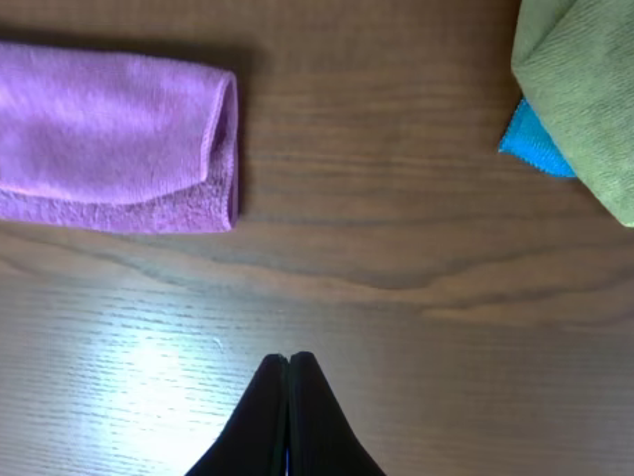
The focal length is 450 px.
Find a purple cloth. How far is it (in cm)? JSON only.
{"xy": [4, 130], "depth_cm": 25.8}
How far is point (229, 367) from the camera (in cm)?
27.1
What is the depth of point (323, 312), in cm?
26.2
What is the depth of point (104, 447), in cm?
28.5
